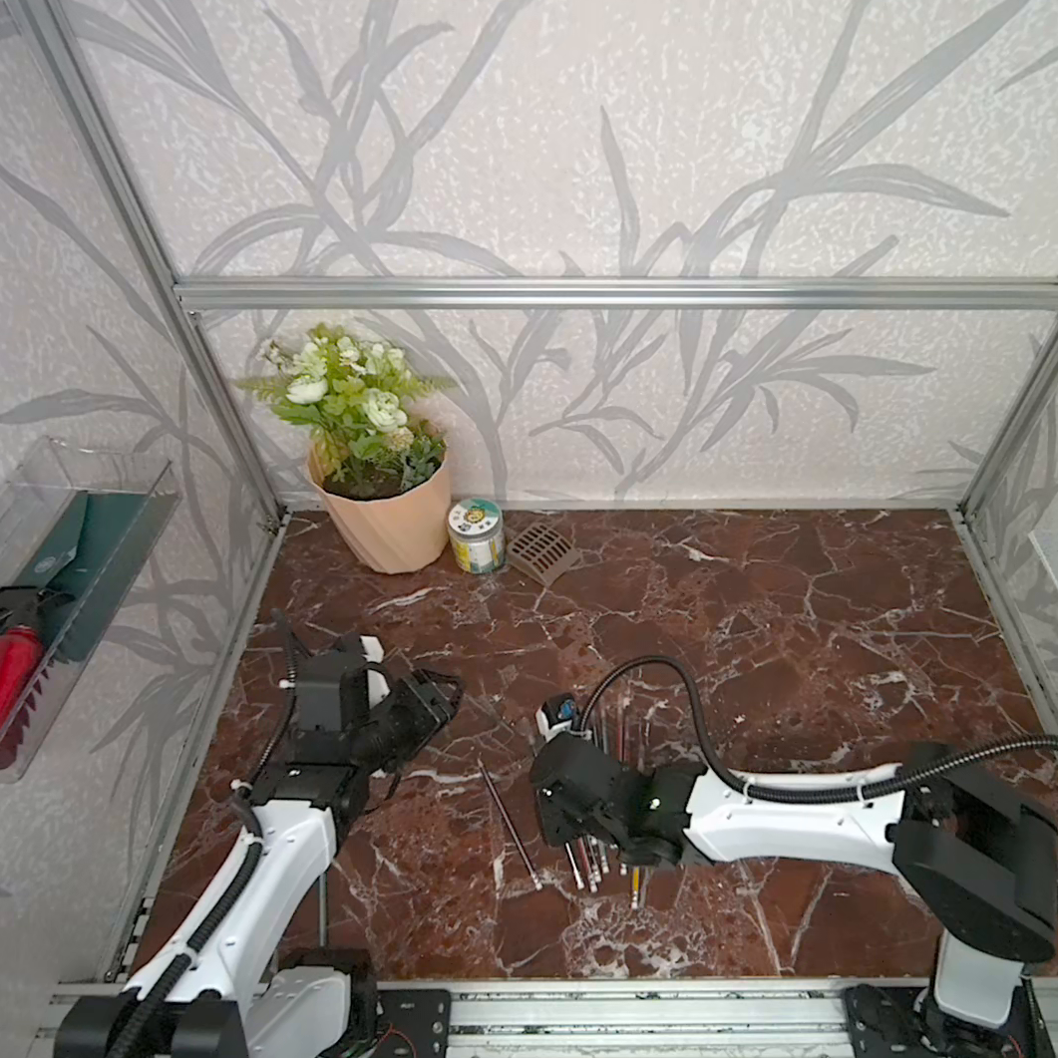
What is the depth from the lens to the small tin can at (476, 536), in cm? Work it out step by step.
Real span ≈ 11.9 cm
Edges: (473, 496), (480, 575)
Span in the image = √((480 − 473)² + (575 − 496)²) = 79 px
Focal length ≈ 730 px
Distance = focal length × real span / span in the image = 730 × 11.9 / 79 = 110.0 cm
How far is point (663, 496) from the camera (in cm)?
126.5
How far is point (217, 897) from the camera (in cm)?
49.3
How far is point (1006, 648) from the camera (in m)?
1.061
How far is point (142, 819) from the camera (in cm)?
92.6
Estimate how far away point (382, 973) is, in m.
0.790
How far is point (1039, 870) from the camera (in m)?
0.477
